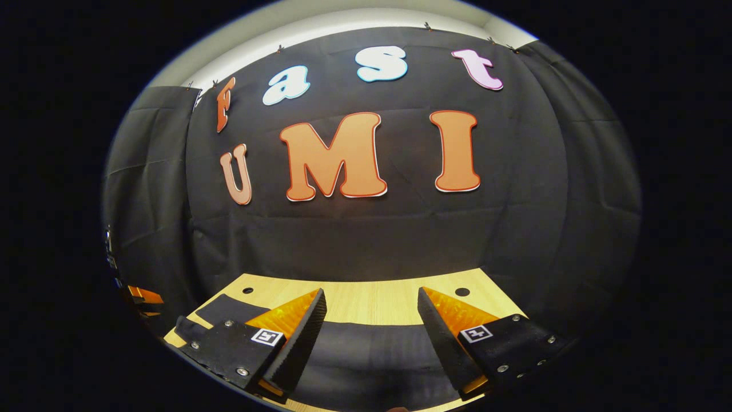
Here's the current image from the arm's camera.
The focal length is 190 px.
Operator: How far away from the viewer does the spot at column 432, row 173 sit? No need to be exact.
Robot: 512 mm from the camera.
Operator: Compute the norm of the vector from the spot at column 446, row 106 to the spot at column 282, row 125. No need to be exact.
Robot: About 536 mm apart.
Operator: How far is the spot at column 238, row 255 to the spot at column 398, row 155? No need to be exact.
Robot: 856 mm or so.
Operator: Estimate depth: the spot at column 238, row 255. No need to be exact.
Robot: Looks like 699 mm.
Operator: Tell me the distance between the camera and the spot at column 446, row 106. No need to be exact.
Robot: Depth: 450 mm.
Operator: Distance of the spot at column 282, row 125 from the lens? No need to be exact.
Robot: Around 502 mm.
